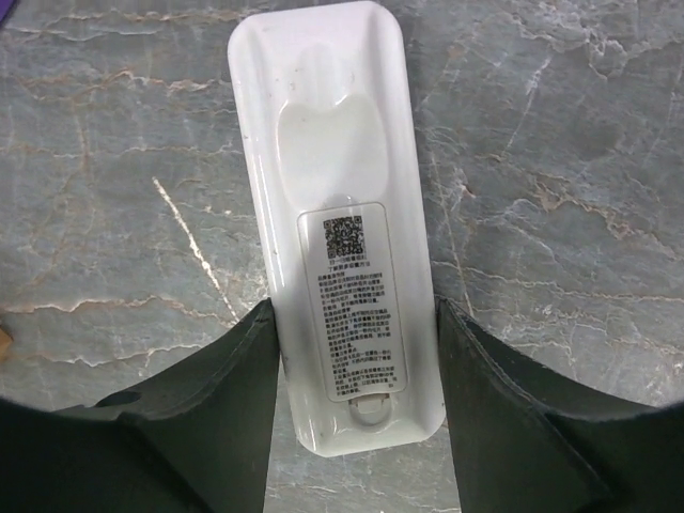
Prompt: How far back from the lens is pixel <476, 286>? Tell me briefly.
Response: Pixel <476, 286> has a depth from the camera of 150 mm.

Prompt: Is it pixel <486, 199> or pixel <485, 352> that's farther from the camera? Tell me briefly.
Response: Of pixel <486, 199> and pixel <485, 352>, the camera is farther from pixel <486, 199>.

Prompt: Along the viewing direction, how far away is pixel <482, 347>? Tell me briefly.
Response: The range from the camera to pixel <482, 347> is 99 mm.

Prompt: Distance of pixel <78, 39> from the lens? Tell me briefly.
Response: From where the picture was taken, pixel <78, 39> is about 158 mm away.

Prompt: At what distance from the camera does pixel <358, 165> appear? Tell me briefly.
Response: Seen from the camera, pixel <358, 165> lies at a depth of 130 mm.

Prompt: How far into the scene is pixel <312, 364>, counting from the camera? Tell me briefly.
Response: Looking through the camera, pixel <312, 364> is about 142 mm away.

Prompt: Estimate, in the real 3D scene, the distance from pixel <486, 199> to pixel <485, 352>. Tell me briefly.
Response: Pixel <486, 199> and pixel <485, 352> are 64 mm apart.

